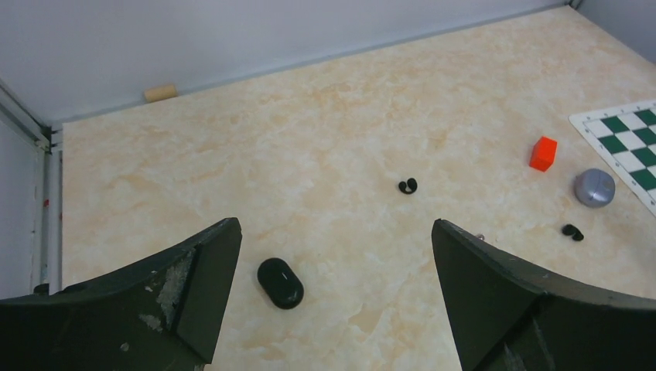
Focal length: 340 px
The depth of the spot at (369,236) is 0.452 m.
The range from the camera to the spot at (224,325) is 0.384 m.
Looking through the camera, the spot at (319,239) is about 0.447 m away.
